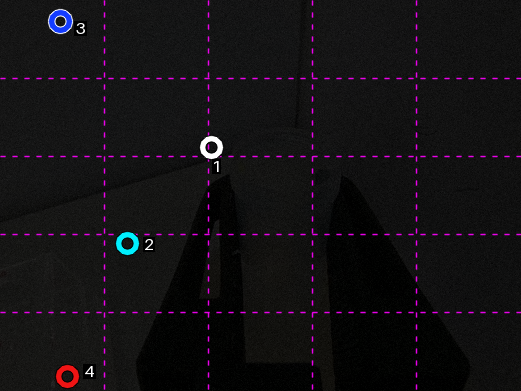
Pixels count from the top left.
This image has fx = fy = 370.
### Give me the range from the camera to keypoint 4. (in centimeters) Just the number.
20.1

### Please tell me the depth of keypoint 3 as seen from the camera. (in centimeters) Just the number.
21.0

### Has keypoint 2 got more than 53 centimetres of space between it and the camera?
No.

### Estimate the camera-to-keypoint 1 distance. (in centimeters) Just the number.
32.7

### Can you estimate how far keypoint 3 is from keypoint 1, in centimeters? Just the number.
15.0

